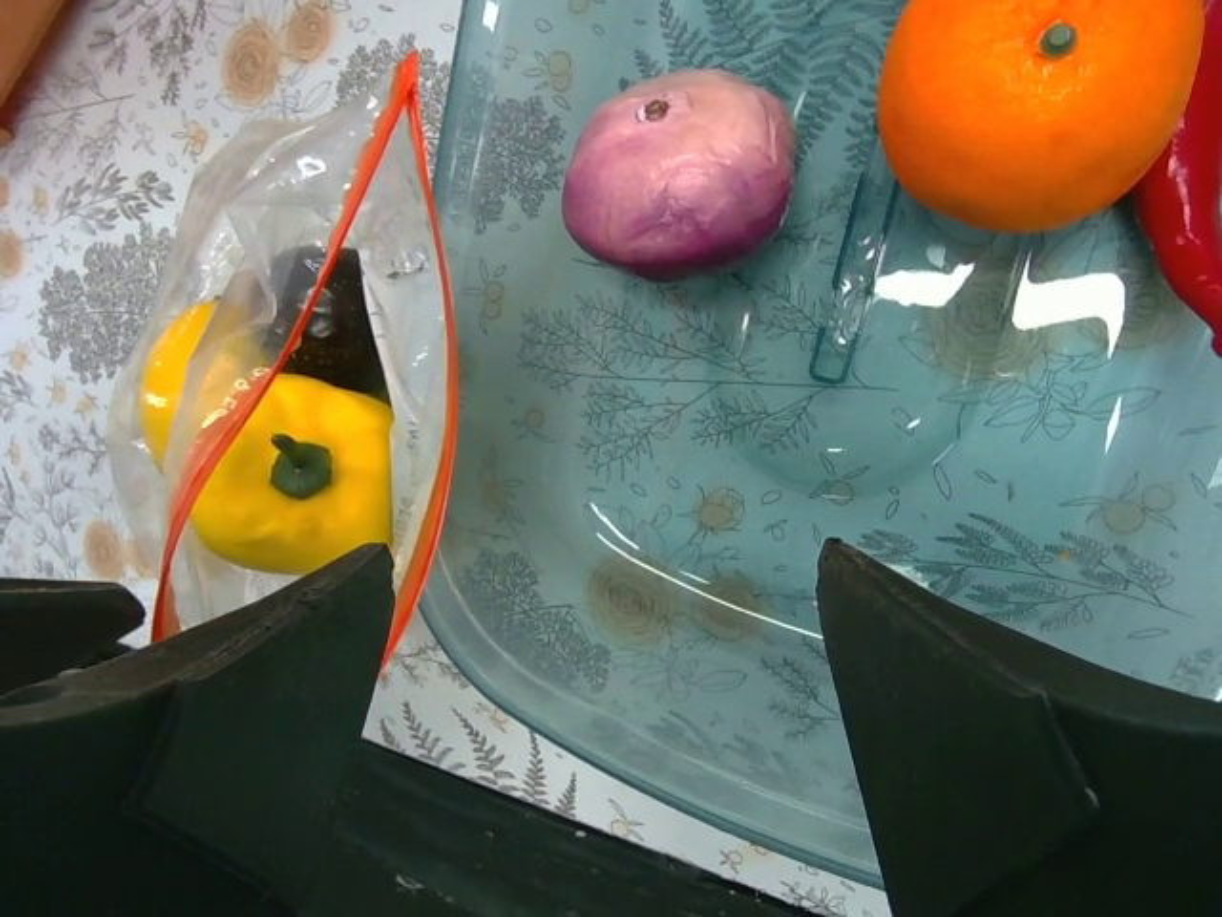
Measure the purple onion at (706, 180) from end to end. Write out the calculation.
True span ≈ 6.9 cm
Edge pixels: (578, 138), (785, 207)
Apparent span = √((785 - 578)² + (207 - 138)²) = 218 px
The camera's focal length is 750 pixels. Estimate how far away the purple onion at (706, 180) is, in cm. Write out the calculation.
Distance = focal length · true span / apparent span = 750 · 6.9 / 218 = 23.7 cm
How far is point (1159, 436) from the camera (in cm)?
23.2
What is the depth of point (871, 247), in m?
0.262
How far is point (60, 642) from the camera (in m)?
0.184
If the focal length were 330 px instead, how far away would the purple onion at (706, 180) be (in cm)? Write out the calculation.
Distance = focal length · true span / apparent span = 330 · 6.9 / 218 = 10.4 cm
